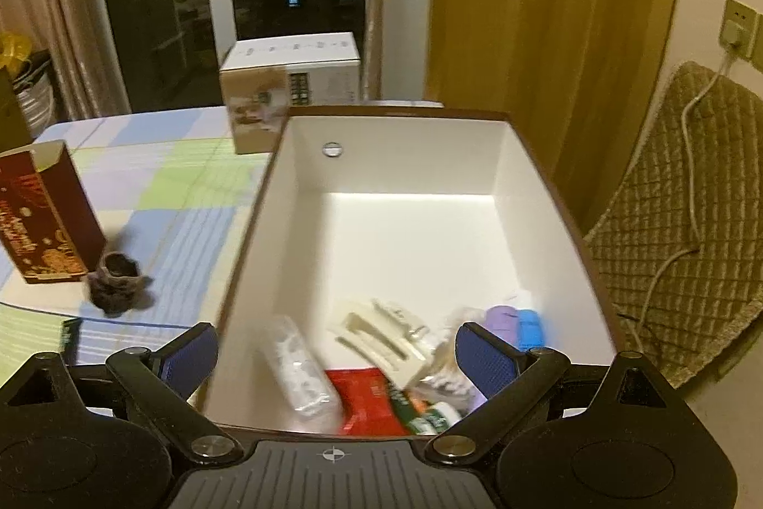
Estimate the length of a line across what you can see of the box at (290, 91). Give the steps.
Physical span ≈ 18.0 cm
Edges: (224, 99), (359, 84)
Apparent span = √((359 − 224)² + (99 − 84)²) = 136 px
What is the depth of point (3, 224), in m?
0.343
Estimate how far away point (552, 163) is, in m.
0.770
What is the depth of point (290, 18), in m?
1.683
